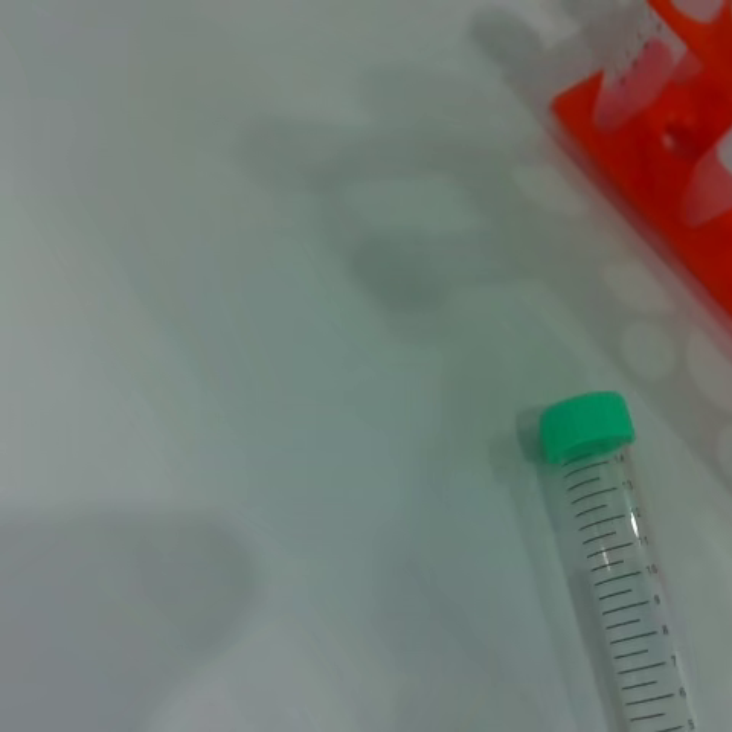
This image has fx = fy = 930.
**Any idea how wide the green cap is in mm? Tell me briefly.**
13 mm wide.

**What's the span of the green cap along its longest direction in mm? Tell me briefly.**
I'd say 21 mm.

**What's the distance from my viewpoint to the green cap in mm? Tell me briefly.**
206 mm from the camera.

